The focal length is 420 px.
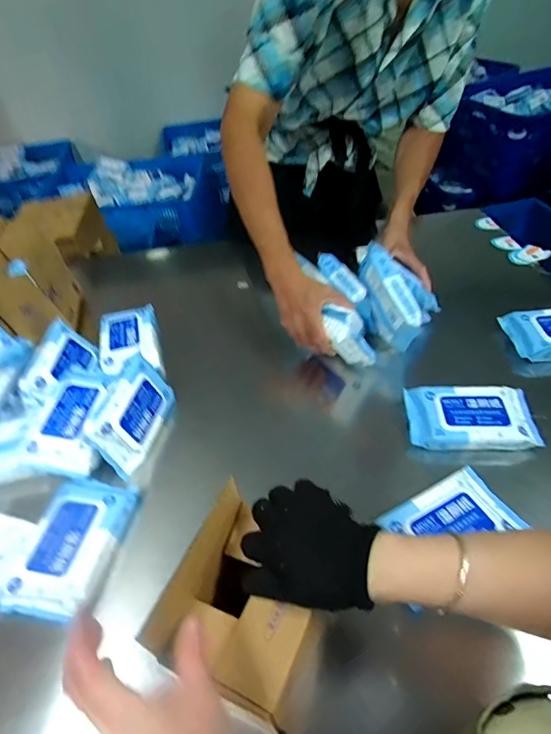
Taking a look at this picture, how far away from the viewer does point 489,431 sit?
616 millimetres

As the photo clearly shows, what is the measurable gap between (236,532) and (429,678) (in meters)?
0.379

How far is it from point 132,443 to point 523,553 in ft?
1.692

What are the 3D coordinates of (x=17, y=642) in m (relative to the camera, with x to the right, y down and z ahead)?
(-0.440, 0.470, 0.719)

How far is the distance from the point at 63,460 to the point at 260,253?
1.457ft

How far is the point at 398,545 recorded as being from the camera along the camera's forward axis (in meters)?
0.362

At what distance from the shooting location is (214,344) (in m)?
1.457

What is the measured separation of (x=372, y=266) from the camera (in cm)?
73.7

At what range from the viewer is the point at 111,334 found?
817 mm

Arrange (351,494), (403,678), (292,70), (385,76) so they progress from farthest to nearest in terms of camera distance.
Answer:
(351,494), (385,76), (292,70), (403,678)

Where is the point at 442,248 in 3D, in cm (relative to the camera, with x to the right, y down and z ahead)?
(49.5, -35.1, 124.9)

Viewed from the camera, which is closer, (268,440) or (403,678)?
(403,678)

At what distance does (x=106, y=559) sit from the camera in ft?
1.806

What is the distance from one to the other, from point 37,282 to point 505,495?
871 mm

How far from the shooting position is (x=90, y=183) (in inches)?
77.45

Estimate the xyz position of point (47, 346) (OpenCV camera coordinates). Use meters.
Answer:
(-0.386, -0.034, 0.714)

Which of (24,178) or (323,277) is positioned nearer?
(323,277)

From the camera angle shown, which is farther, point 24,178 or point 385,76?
point 24,178

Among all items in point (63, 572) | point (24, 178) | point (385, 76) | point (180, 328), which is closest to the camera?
point (63, 572)

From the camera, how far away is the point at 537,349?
72.8 centimetres

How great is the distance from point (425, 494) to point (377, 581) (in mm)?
235

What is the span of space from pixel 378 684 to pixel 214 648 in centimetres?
36.5

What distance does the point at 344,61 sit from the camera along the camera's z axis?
0.717m
